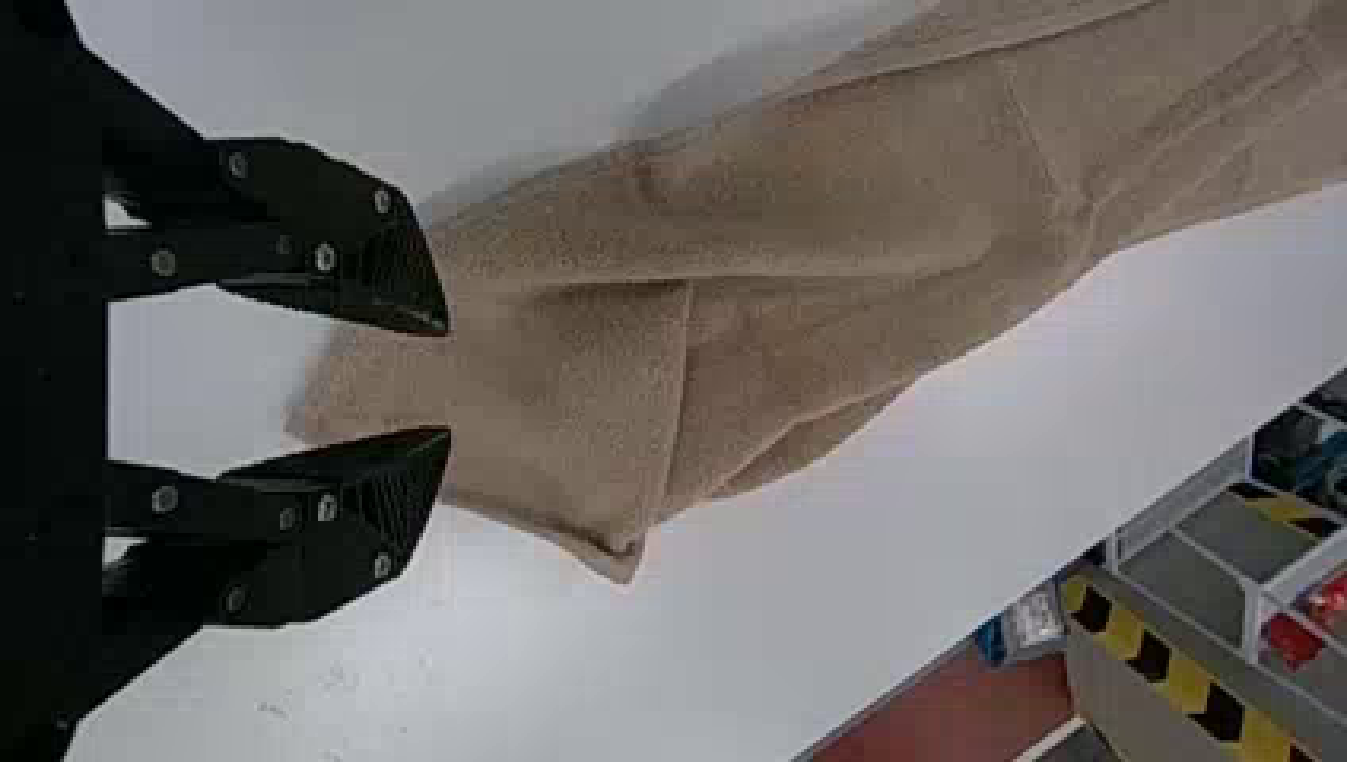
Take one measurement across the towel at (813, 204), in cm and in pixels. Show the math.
True span ≈ 16.7 cm
Edges: (755, 102), (913, 381)
Apparent span = √((913 - 755)² + (381 - 102)²) = 321 px
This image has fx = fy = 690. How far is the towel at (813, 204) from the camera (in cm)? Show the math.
Depth = focal length · true span / apparent span = 690 · 16.7 / 321 = 35.9 cm
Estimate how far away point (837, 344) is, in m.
0.367
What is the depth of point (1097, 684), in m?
2.222
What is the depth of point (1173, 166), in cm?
40.4
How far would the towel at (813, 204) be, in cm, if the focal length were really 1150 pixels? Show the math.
Depth = focal length · true span / apparent span = 1150 · 16.7 / 321 = 59.8 cm
